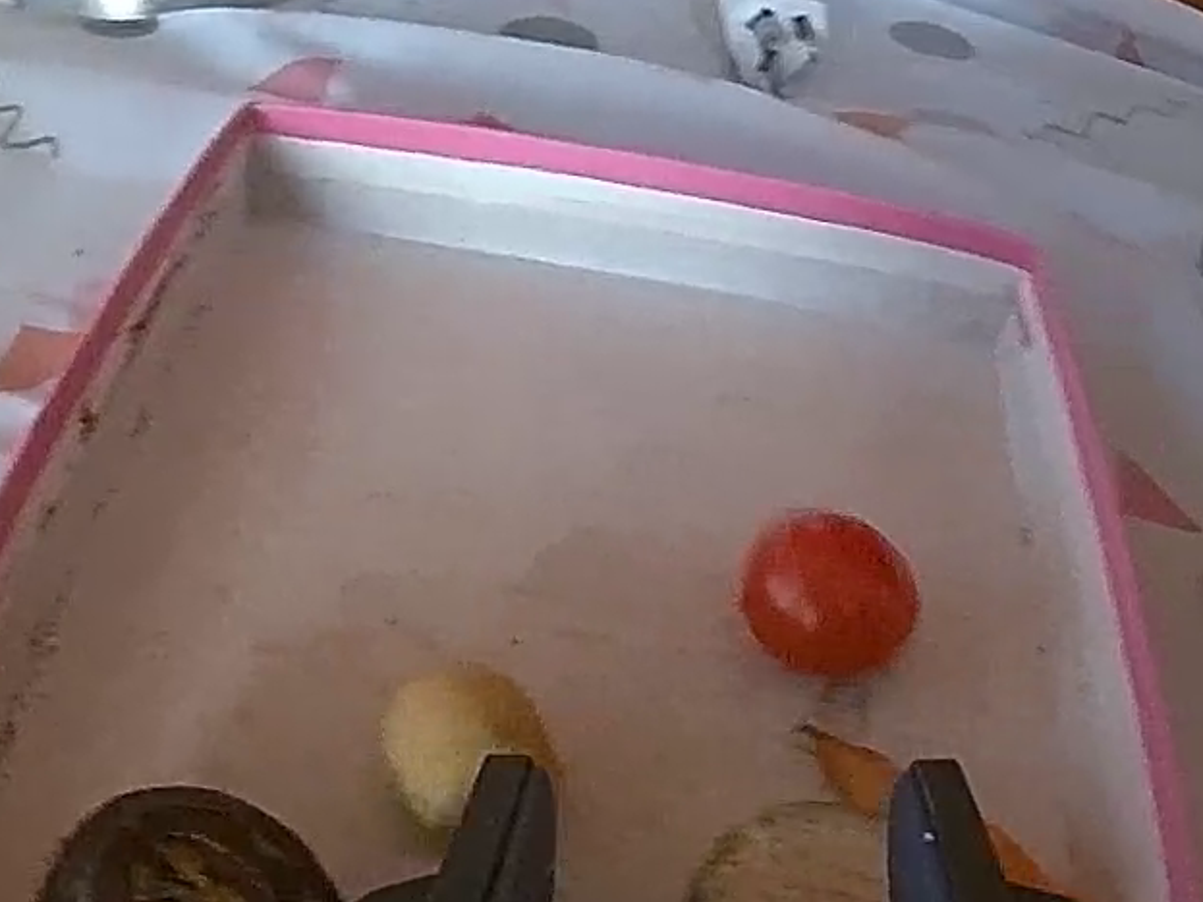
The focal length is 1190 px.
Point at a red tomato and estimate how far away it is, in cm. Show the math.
Position in the image: (827, 593)
Opposite edges: (738, 597), (920, 597)
Size in the image = 920 - 738 = 182 px
True size ≈ 3.1 cm
Depth = focal length · true size / size in the image = 1190 · 3.1 / 182 = 20.3 cm
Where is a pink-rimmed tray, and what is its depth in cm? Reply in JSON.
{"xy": [1061, 406], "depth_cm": 23.6}
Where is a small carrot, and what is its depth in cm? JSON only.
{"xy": [856, 773], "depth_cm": 19.1}
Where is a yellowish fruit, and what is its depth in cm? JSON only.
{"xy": [456, 725], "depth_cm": 16.1}
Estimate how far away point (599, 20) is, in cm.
35.6
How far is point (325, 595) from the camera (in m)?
0.196
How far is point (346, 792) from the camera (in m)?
0.174
